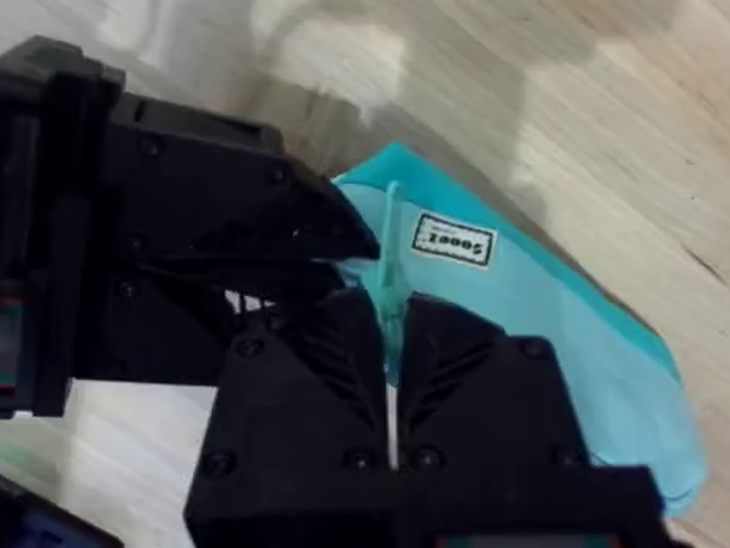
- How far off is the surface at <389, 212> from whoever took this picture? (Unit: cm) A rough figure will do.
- roughly 23 centimeters
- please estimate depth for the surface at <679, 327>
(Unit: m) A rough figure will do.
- roughly 0.31 meters
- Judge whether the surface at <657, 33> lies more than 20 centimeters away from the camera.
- yep
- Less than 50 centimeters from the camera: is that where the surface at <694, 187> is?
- yep
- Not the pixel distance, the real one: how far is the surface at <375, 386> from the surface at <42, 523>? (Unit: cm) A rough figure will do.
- roughly 35 centimeters
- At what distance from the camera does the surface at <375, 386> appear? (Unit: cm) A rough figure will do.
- roughly 15 centimeters
